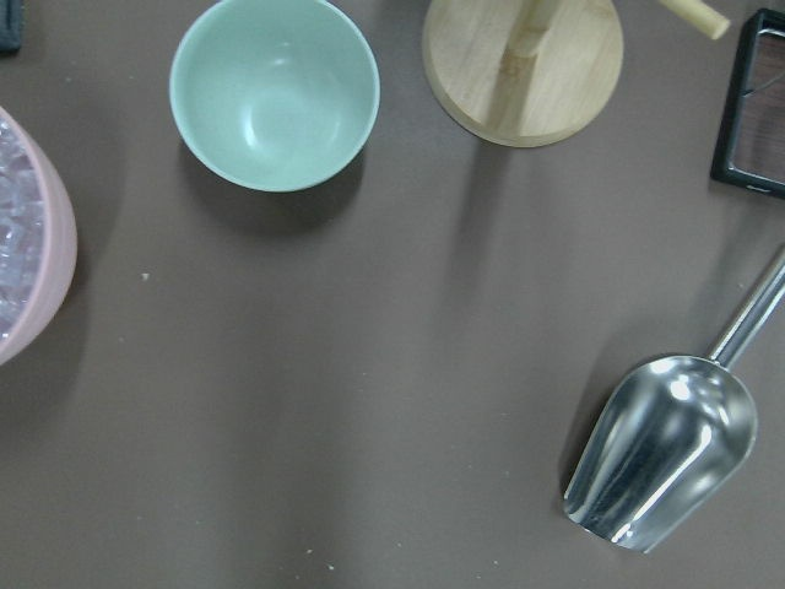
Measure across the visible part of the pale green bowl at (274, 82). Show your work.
Actual size ≈ 13.4 cm
Edges: (169, 95), (378, 95)
Apparent size = 378 − 169 = 209 px
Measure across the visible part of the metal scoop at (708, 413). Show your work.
Actual size ≈ 8.7 cm
Edges: (655, 360), (748, 453)
Apparent size = √((748 − 655)² + (453 − 360)²) = 132 px
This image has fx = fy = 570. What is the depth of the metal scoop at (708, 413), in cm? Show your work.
Distance from the camera = focal length × actual size ÷ apparent size = 570 × 8.7 ÷ 132 = 37.6 cm
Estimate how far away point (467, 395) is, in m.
0.42
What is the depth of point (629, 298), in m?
0.42
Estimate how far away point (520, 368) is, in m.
0.42
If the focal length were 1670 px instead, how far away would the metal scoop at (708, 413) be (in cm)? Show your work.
Distance from the camera = focal length × actual size ÷ apparent size = 1670 × 8.7 ÷ 132 = 110.1 cm
